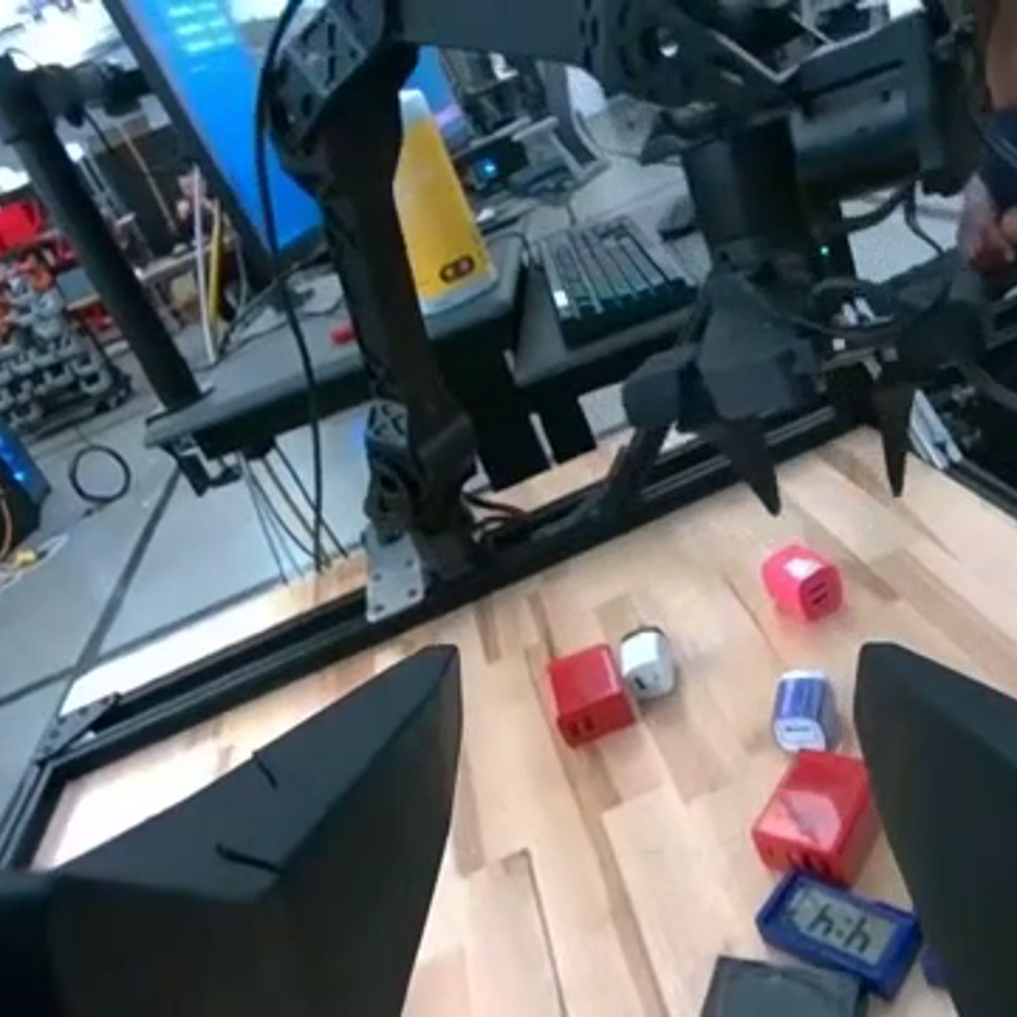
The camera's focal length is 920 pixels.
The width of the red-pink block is 46 millimetres.
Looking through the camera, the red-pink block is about 570 millimetres away.
